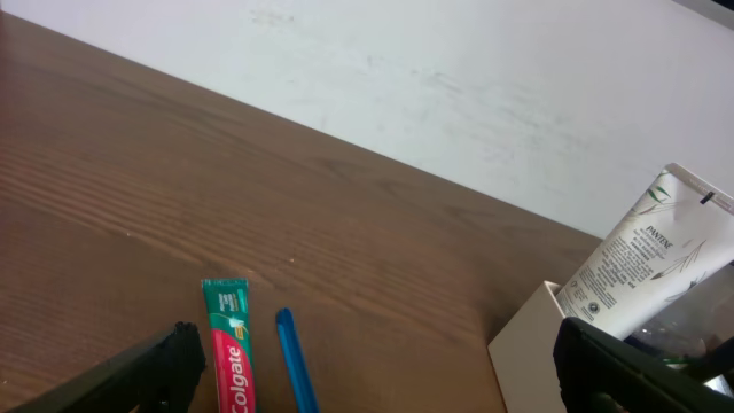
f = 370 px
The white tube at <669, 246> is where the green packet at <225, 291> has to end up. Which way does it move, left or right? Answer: right
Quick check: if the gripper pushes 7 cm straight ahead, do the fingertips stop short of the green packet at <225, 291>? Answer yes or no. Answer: yes
